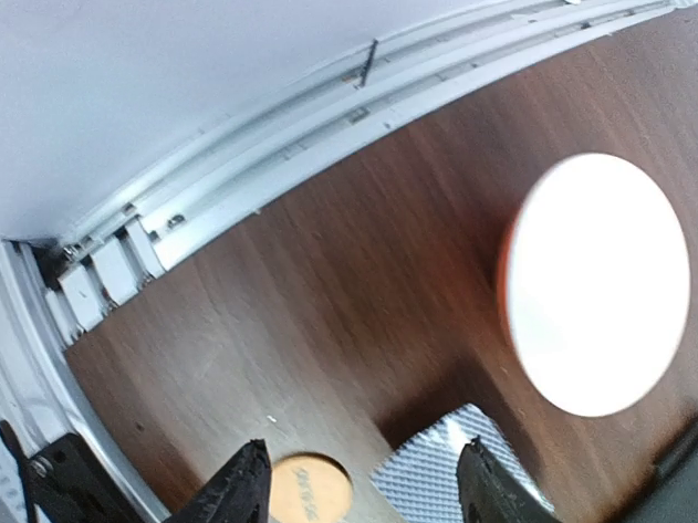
Between the point at x=199, y=80 and the point at x=184, y=159, what's closest to the camera? The point at x=199, y=80 is nearer.
Estimate the real-world distance between the point at x=199, y=422 and the point at x=199, y=80. A rough figure will do. About 0.17 m.
Can you measure the point at x=184, y=159 to the point at x=345, y=201? A rough figure will do. That's roughly 0.09 m.
What is the depth value of the point at x=364, y=218? A rough figure will do. About 0.18 m from the camera.
I'm wondering how far the point at x=365, y=504 is from the point at x=678, y=168. A rough figure will do. 0.32 m or so.
Say the depth of the point at x=199, y=422. A rough figure will do. Roughly 0.17 m from the viewpoint.
